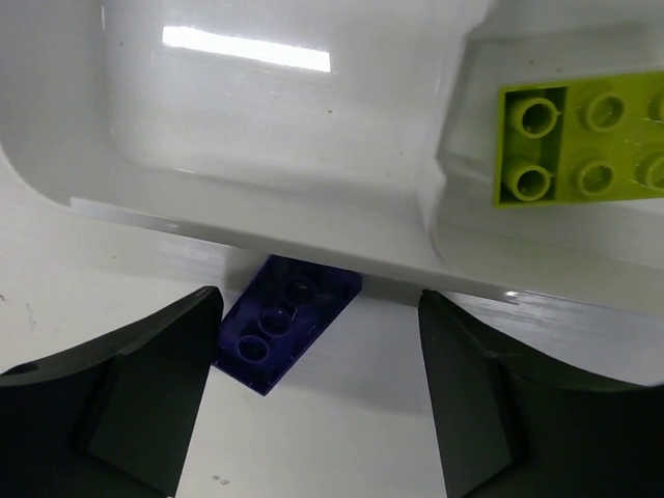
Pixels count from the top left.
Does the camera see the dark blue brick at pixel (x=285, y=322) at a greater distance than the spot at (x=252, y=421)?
No.
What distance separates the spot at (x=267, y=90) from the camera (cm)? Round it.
Approximately 13 cm.
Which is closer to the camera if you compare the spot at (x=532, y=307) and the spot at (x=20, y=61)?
The spot at (x=20, y=61).
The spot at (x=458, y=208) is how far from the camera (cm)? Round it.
Approximately 13 cm.
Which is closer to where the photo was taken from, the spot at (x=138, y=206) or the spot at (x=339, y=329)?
The spot at (x=138, y=206).
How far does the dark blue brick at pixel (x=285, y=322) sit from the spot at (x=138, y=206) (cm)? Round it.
Approximately 6 cm.
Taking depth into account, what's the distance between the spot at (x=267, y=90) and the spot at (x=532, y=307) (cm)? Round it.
Approximately 12 cm.
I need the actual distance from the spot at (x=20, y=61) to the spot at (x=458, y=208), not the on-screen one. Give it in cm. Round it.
Approximately 12 cm.
